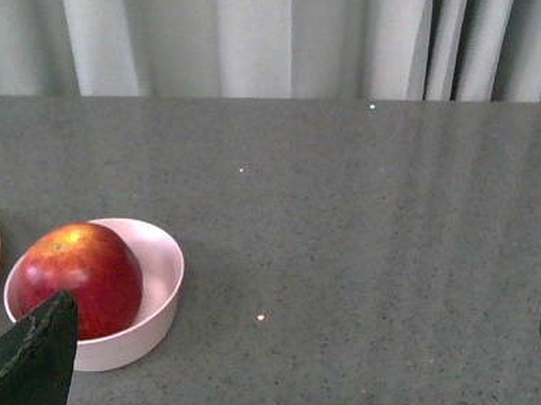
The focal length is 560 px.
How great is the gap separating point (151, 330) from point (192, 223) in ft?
0.500

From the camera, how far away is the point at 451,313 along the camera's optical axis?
410 millimetres

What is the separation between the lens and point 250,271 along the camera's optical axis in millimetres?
446

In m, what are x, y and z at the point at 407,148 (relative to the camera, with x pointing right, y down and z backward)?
(0.149, -0.059, -0.615)

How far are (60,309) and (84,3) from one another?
2.099 feet

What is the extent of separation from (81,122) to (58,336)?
611mm

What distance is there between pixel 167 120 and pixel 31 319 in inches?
23.51

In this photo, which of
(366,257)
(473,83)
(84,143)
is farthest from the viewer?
(473,83)

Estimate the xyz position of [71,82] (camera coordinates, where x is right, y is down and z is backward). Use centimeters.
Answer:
(-26.9, -16.2, -74.9)

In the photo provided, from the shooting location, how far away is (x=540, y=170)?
57.7cm

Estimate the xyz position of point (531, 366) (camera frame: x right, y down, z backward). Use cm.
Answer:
(17.2, 10.7, -37.4)

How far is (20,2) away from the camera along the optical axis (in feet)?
2.212

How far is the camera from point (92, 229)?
36.6 cm

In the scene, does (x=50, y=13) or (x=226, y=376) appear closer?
(x=226, y=376)

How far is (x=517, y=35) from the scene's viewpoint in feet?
2.119

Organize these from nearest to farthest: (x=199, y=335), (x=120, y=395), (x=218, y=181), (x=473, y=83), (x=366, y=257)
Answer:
(x=120, y=395)
(x=199, y=335)
(x=366, y=257)
(x=218, y=181)
(x=473, y=83)

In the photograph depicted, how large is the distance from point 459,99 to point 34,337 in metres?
0.710

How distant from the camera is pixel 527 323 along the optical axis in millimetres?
403

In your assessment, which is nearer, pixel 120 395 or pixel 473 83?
pixel 120 395

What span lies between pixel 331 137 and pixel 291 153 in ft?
0.200

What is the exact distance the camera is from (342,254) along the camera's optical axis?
46.3 centimetres

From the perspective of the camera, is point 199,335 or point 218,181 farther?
point 218,181

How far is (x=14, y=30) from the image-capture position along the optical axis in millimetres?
686
